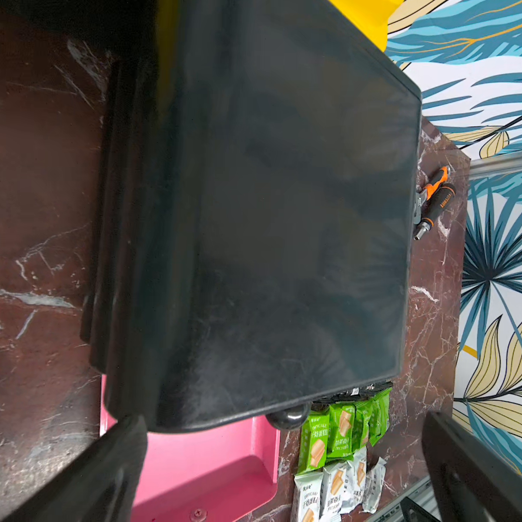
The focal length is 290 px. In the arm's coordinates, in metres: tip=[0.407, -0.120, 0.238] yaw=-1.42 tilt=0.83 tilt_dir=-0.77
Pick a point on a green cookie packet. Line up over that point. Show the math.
Green cookie packet: pixel (364, 408)
Going straight down, the gripper lands at: (226, 388)
Offset right in the picture ≈ 0.335 m
Offset up in the picture ≈ -0.171 m
Picture right, in the arm's axes = (cos(yaw), sin(yaw)) = (cos(-1.42), sin(-1.42)) = (0.150, -0.989)
Picture up, in the arm's axes = (-sin(yaw), cos(yaw)) = (0.989, 0.150)
Move = offset right × picture right + offset up × picture up = 0.335 × (0.150, -0.989) + (-0.171) × (0.989, 0.150) = (-0.119, -0.357) m
New position = tip + move = (0.407, -0.120) + (-0.119, -0.357) = (0.288, -0.477) m
Distance to move = √((-0.119)² + (-0.357)²) = 0.376 m
Lined up to begin with (within 0.02 m)? 0.376 ≥ 0.02, so no
